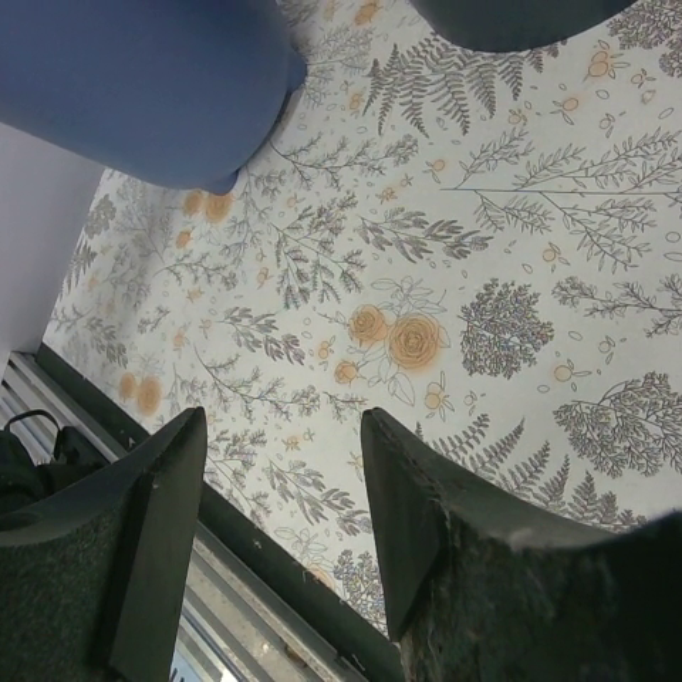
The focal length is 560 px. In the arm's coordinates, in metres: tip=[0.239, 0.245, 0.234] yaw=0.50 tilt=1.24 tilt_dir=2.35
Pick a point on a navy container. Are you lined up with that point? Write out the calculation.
Navy container: at (165, 91)
Going straight down, the gripper lands at: (541, 459)
Gap right in the image ≈ -0.180 m
Gap up in the image ≈ 0.258 m
Image right, in the arm's axes = (cos(yaw), sin(yaw)) = (cos(0.50), sin(0.50)) = (0.878, 0.479)
Image up, in the arm's axes = (-sin(yaw), cos(yaw)) = (-0.479, 0.878)
Move = gap right · image right + gap up · image up = -0.180 · (0.878, 0.479) + 0.258 · (-0.479, 0.878) = (-0.282, 0.140) m
New position = tip + move = (0.239, 0.245) + (-0.282, 0.140) = (-0.043, 0.385) m
Length of the move = √((-0.282)² + 0.140²) = 0.315 m
Lined up (within 0.02 m)? 0.315 ≥ 0.02, so no
